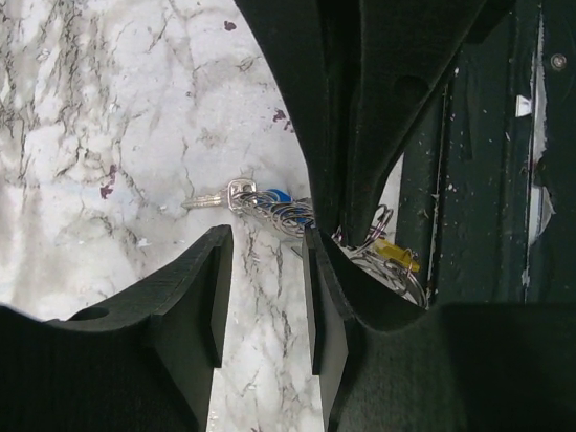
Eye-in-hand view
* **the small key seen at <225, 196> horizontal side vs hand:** left
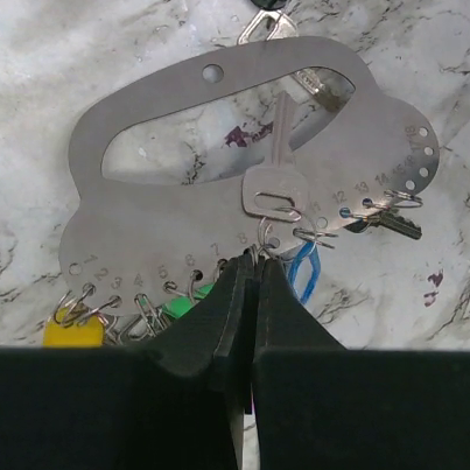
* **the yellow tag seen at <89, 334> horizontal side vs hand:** left
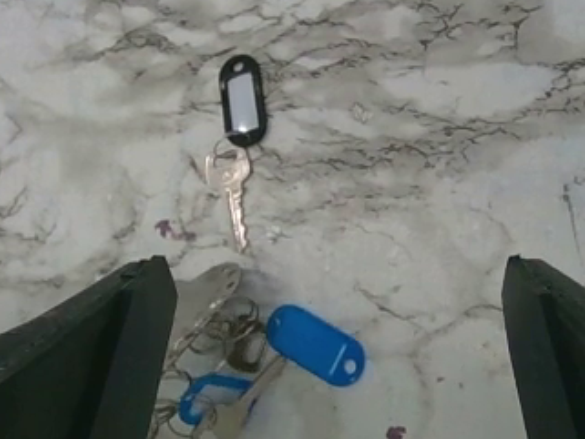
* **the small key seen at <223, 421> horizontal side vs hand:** left
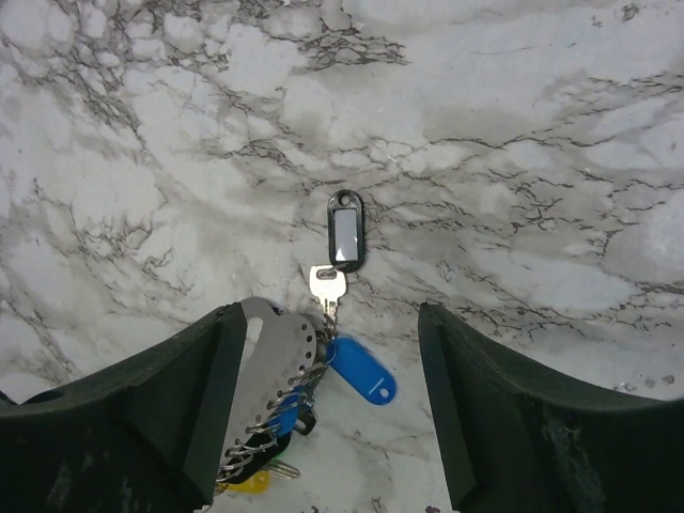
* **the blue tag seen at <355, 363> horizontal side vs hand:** right
